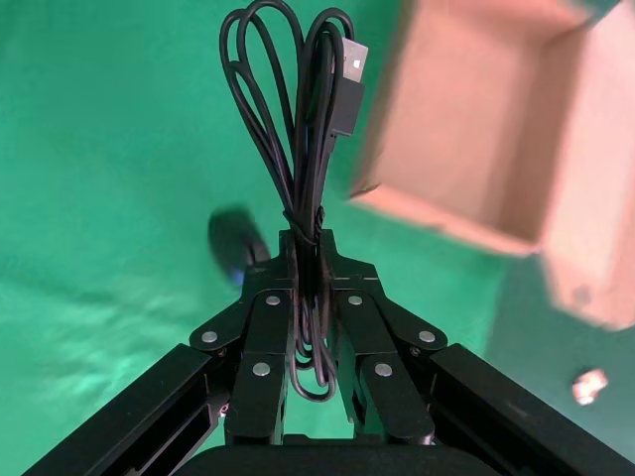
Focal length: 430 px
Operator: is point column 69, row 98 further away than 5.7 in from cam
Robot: Yes
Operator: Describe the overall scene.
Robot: A black gripper holds a bundled black USB cable above a green surface. An open cardboard box sits at the upper right, and a blurry dark rounded object lies behind the gripper. A small pale pinkish object is near the right edge.
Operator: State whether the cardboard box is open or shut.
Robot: Open
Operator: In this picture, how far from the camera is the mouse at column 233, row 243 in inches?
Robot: 14.1
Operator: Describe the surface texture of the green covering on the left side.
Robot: Smooth with slight wrinkles
